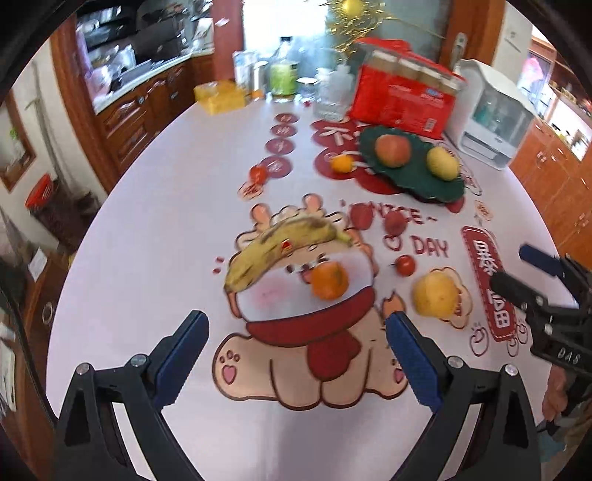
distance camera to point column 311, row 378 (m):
0.194
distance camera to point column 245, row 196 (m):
0.314
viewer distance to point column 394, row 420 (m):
0.168
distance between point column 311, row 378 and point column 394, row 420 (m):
0.104
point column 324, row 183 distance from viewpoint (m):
0.339
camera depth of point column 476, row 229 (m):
0.321
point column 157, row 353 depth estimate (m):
0.070
